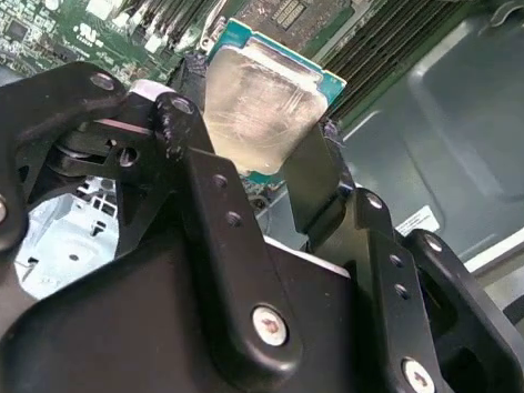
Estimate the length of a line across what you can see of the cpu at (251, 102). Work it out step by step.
Physical size ≈ 3.9 cm
Endpoints: (205, 76), (304, 133)
Apparent size = √((304 - 205)² + (133 - 76)²) = 114 px
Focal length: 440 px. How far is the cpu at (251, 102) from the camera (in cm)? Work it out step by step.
Depth = focal length × physical size / apparent size = 440 × 3.9 / 114 = 15.1 cm
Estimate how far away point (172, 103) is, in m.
0.112
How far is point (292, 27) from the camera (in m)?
0.275
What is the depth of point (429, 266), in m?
0.105
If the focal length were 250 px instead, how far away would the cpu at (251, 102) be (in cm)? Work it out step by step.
Depth = focal length × physical size / apparent size = 250 × 3.9 / 114 = 8.6 cm
